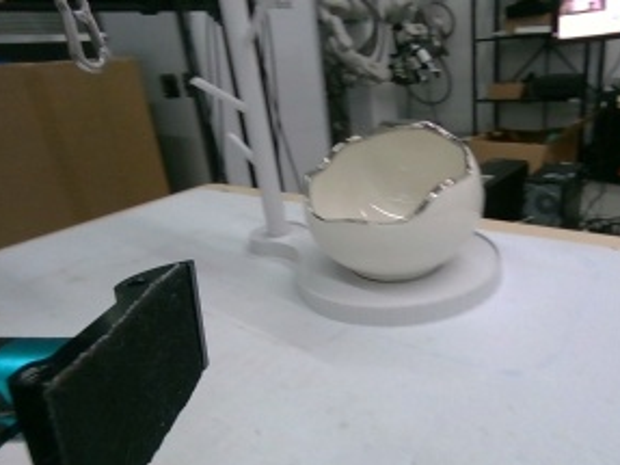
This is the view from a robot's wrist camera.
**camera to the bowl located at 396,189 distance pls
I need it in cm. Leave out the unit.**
39.9

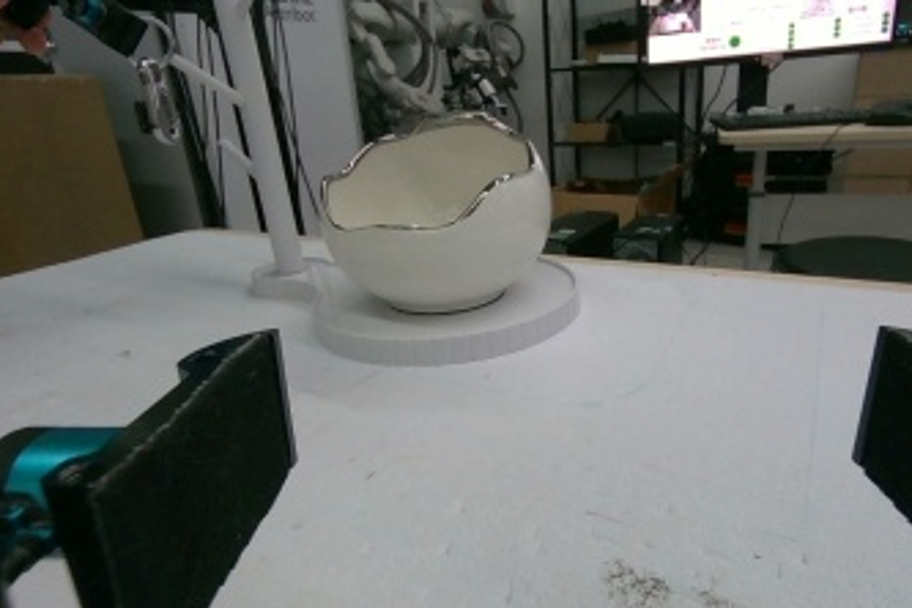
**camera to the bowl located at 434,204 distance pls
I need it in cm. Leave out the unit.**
39.5

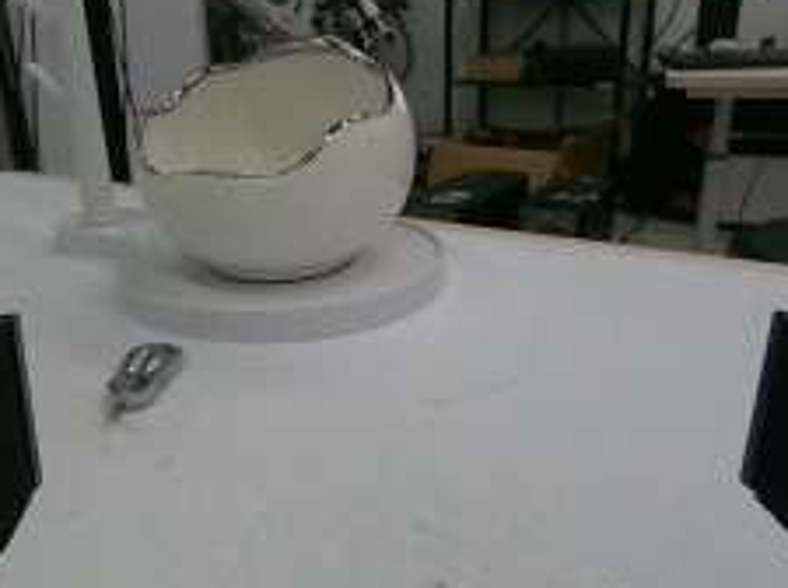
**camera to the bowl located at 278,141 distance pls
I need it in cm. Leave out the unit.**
41.1

